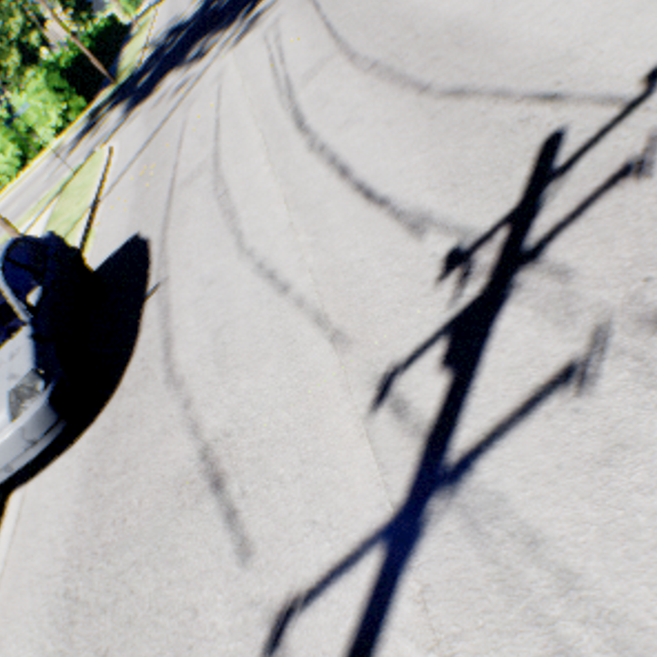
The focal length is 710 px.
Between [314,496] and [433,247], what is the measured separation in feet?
7.55

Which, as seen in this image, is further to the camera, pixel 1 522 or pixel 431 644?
pixel 1 522

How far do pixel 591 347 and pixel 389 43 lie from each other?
763 centimetres

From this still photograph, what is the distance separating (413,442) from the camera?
14.0ft

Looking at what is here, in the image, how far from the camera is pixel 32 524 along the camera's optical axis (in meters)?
6.97

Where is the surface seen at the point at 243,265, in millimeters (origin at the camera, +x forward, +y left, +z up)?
(8107, 978, 680)

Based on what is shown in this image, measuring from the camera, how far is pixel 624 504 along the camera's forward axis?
10.2 ft

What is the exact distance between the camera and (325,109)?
33.3ft

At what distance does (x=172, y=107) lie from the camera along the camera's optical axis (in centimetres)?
1915

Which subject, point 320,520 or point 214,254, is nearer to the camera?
point 320,520

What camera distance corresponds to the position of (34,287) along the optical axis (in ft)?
29.4

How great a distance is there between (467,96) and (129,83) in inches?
1047

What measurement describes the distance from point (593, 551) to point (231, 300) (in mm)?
5218

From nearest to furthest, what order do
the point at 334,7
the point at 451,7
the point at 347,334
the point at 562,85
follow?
the point at 347,334 → the point at 562,85 → the point at 451,7 → the point at 334,7

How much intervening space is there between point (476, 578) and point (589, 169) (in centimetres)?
313

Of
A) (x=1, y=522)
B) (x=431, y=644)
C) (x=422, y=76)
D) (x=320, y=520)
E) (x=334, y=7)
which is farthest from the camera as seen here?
(x=334, y=7)

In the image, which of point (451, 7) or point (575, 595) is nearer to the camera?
point (575, 595)

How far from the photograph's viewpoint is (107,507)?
244 inches

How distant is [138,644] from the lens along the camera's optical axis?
15.0ft

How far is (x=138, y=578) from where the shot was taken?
201 inches

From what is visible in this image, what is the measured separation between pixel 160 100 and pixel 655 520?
20.6m

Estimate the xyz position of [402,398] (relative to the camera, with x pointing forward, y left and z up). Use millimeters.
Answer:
(4629, -479, -474)

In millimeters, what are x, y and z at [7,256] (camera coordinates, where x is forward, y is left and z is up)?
(9326, 4209, 906)
